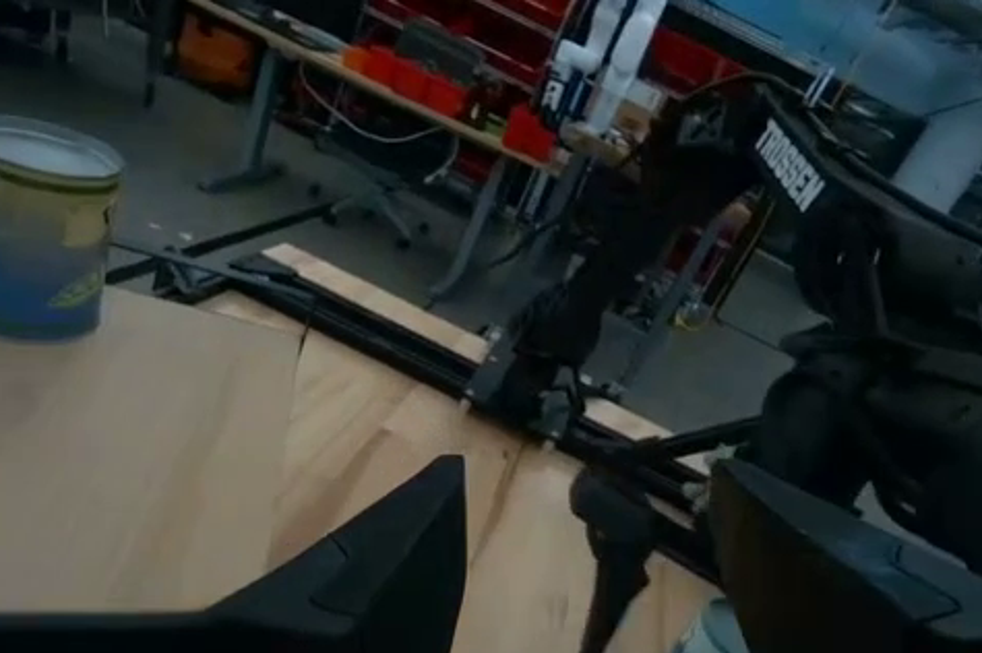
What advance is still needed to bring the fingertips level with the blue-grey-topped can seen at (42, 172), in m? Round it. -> 0.23 meters.
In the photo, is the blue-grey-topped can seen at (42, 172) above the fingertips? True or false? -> True.
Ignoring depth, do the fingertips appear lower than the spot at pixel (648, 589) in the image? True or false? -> False.
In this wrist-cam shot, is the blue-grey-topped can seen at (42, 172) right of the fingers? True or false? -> False.
